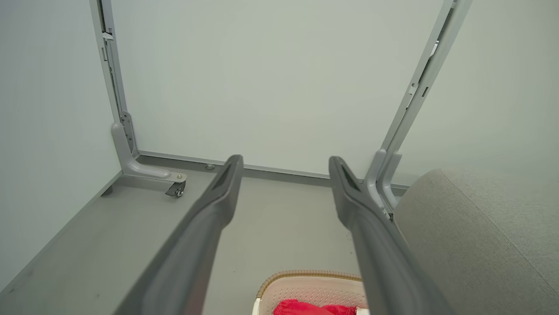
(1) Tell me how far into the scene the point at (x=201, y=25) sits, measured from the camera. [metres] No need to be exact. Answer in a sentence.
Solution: From where the picture was taken, the point at (x=201, y=25) is about 0.60 metres away.
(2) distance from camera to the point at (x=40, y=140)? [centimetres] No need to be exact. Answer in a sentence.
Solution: In this image, the depth of the point at (x=40, y=140) is roughly 42 centimetres.
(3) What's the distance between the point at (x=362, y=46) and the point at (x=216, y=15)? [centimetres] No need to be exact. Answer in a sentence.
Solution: The point at (x=216, y=15) lies at a distance from the point at (x=362, y=46) of about 45 centimetres.
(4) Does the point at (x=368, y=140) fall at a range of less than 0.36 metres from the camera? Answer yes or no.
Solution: No.
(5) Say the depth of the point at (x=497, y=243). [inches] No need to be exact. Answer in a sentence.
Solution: The point at (x=497, y=243) has a depth from the camera of 16 inches.
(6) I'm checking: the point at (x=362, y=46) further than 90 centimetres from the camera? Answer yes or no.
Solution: No.
